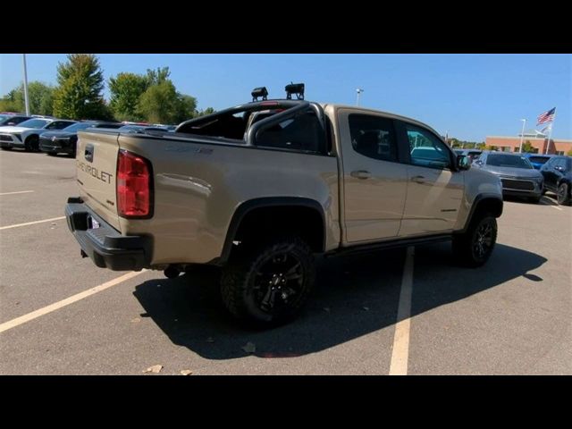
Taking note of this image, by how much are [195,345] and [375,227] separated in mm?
2104

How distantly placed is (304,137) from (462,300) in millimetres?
2527

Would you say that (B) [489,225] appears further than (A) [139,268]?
Yes

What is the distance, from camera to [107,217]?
3031 millimetres

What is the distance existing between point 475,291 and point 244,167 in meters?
3.30

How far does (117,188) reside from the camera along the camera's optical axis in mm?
2785

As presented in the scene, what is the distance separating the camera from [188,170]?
9.25ft

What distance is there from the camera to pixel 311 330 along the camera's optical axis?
3.56 metres

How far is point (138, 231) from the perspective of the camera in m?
2.77

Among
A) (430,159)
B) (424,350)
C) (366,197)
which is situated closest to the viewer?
(424,350)

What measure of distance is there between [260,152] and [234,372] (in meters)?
1.63

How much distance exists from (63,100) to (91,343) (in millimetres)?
60093

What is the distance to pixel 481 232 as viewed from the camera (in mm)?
5723

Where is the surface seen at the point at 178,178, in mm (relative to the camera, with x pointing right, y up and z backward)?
(-738, 248, -2797)

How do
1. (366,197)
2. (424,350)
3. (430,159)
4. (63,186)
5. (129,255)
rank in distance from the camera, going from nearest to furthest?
1. (129,255)
2. (424,350)
3. (366,197)
4. (430,159)
5. (63,186)

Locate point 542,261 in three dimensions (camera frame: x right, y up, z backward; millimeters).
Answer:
(4003, -734, -6379)

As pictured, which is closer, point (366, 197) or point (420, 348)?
point (420, 348)

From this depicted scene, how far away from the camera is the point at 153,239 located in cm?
281

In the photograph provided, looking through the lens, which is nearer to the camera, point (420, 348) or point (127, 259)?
point (127, 259)

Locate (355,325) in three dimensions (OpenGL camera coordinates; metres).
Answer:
(0.63, -1.01, -3.69)

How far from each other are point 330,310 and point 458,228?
2.39 metres

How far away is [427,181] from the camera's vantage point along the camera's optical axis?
4.68m

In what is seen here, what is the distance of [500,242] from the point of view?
296 inches
